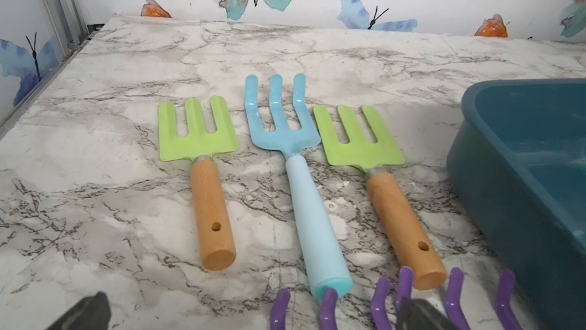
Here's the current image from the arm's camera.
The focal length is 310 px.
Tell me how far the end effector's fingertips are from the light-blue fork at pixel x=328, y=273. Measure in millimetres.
Around 98mm, I'd say.
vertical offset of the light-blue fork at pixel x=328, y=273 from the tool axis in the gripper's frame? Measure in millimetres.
It's 60mm down.
